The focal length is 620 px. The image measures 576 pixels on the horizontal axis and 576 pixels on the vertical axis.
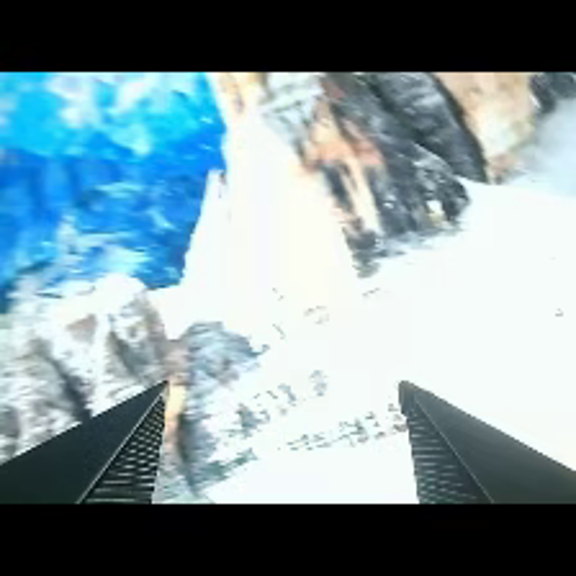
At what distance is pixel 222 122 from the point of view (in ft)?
1.91

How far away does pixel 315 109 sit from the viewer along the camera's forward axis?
1.853 feet

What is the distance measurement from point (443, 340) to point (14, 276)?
41.4cm

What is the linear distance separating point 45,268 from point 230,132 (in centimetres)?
22.6

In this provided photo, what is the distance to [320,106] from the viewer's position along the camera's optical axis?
0.56m

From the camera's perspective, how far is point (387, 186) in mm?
543

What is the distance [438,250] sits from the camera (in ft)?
1.70

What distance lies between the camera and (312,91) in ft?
1.86

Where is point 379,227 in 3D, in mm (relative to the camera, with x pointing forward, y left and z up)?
(537, -96, 62)

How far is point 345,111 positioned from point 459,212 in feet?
0.45

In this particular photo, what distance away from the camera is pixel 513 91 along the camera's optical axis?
1.738 ft

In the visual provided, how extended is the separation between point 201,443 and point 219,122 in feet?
0.99

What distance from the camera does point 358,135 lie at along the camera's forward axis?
1.817ft

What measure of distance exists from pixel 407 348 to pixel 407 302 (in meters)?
0.04

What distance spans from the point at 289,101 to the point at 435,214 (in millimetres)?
171

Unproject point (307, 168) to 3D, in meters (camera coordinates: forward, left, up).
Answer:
(0.560, -0.035, 0.119)

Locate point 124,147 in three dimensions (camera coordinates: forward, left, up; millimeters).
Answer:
(598, 139, 147)

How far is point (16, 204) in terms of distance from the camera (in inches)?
23.99
